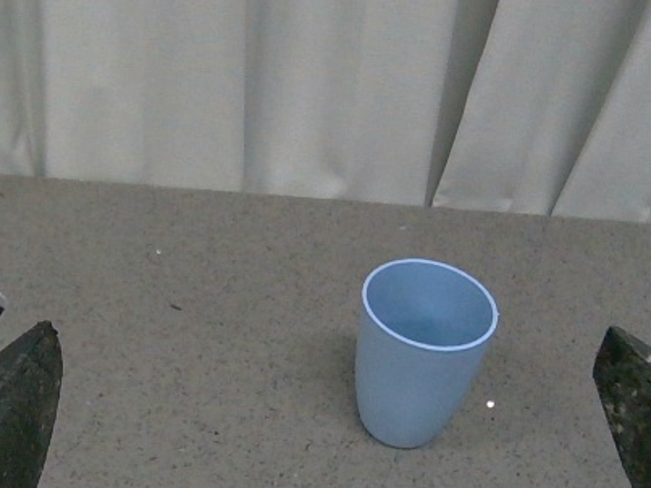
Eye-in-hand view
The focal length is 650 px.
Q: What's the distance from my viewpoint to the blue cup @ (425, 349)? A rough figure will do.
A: Roughly 14 in
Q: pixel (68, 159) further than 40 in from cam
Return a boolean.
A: False
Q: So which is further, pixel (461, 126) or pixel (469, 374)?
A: Pixel (461, 126)
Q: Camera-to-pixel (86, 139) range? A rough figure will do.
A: Roughly 24 in
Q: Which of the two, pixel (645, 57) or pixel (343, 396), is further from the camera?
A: Pixel (645, 57)
